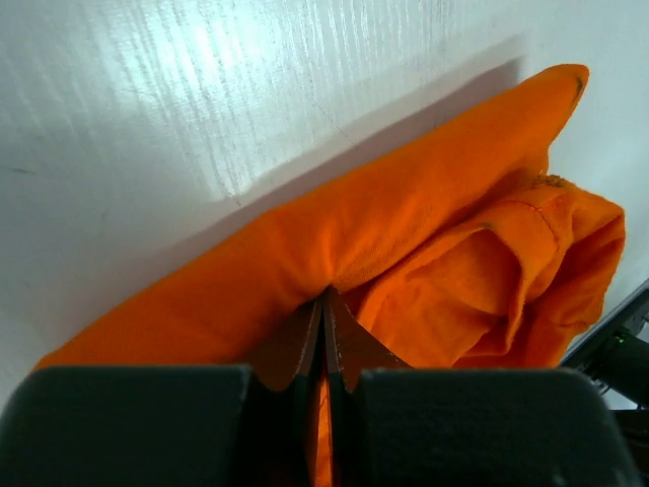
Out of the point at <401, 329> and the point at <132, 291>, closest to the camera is the point at <132, 291>.
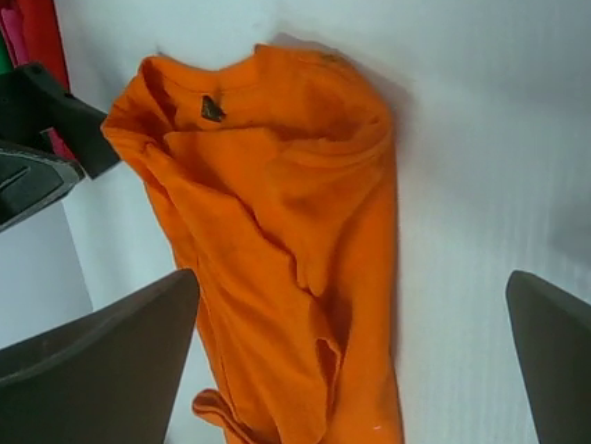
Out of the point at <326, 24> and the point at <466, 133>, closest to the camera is the point at <466, 133>.
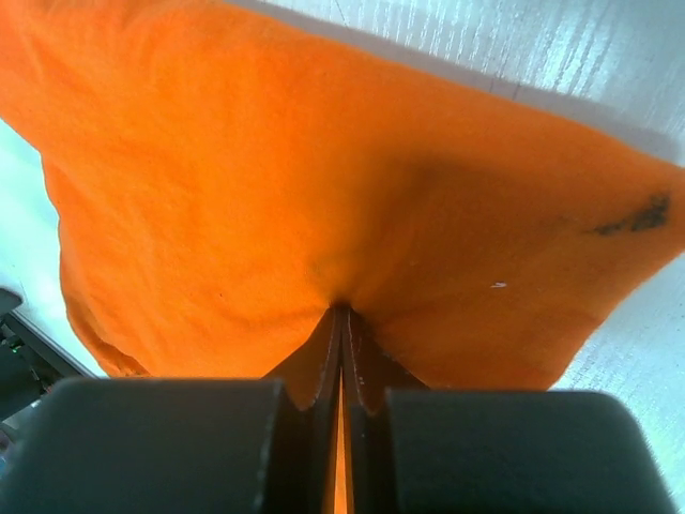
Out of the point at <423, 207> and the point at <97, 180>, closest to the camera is the point at <423, 207>.
